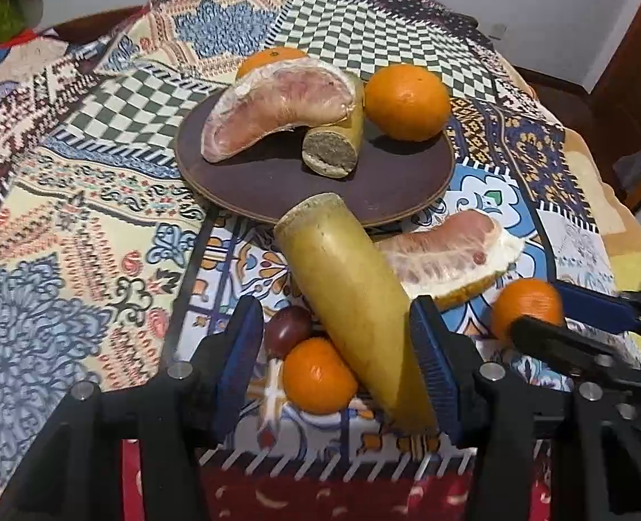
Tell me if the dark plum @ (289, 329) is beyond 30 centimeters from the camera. No.
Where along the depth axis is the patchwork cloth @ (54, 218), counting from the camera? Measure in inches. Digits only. 6.5
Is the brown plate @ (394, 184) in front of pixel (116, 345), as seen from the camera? No.
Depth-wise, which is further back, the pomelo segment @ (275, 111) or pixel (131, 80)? pixel (131, 80)
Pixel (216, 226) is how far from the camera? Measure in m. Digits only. 0.191
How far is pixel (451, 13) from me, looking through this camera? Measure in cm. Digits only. 45.4
